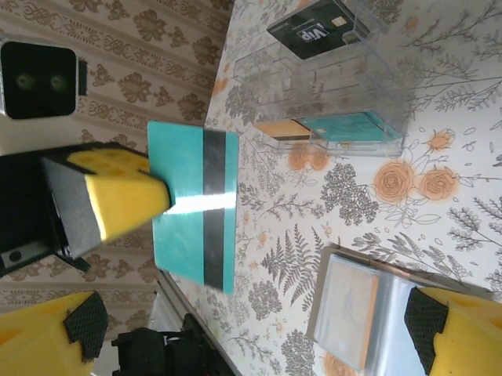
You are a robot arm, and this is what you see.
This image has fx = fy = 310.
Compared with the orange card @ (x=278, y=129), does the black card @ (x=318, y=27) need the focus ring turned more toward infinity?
No

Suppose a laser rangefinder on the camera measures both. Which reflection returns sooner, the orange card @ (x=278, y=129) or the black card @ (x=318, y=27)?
The black card

